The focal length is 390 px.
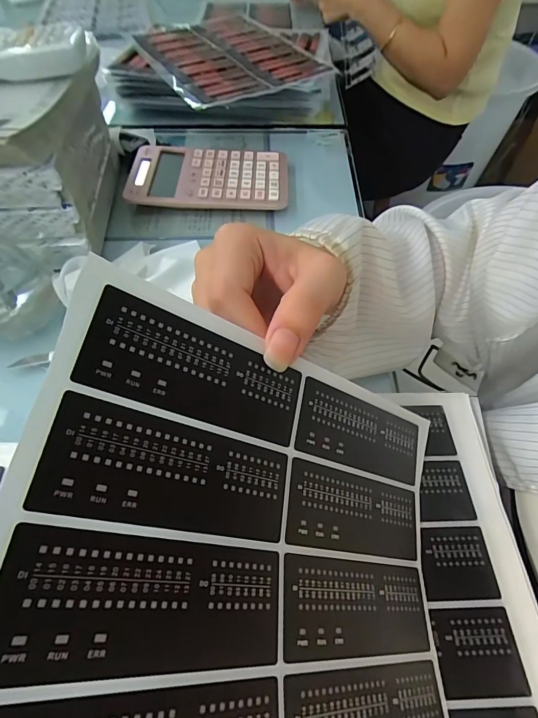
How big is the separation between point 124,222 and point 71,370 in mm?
348

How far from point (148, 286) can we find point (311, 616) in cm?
14.4

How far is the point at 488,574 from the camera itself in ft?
0.684

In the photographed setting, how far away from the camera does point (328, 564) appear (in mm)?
169

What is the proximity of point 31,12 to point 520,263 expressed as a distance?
122.0 cm

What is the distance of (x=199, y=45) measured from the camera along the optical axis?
0.556 metres

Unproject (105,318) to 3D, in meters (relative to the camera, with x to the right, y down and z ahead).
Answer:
(-0.056, -0.014, 0.133)

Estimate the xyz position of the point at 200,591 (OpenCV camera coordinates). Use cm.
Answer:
(-2.3, 7.8, 13.0)

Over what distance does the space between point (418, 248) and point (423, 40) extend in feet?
2.069

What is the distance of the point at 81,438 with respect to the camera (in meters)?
0.121

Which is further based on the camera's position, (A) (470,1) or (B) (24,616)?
(A) (470,1)

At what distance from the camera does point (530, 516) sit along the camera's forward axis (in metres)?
0.243

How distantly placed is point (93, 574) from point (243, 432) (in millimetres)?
70

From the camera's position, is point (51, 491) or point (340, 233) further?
point (340, 233)

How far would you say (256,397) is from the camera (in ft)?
0.548

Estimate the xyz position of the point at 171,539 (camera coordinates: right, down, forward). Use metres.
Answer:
(-0.033, 0.061, 0.130)

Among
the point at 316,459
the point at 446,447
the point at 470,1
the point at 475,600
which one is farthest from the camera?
the point at 470,1

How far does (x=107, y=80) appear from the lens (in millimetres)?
504

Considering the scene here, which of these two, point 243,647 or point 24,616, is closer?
point 24,616

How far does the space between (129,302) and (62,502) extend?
0.225ft

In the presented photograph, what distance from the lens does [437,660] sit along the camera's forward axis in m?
0.187

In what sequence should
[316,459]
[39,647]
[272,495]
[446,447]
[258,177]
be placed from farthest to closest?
[258,177]
[446,447]
[316,459]
[272,495]
[39,647]

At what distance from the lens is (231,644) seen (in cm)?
12.9
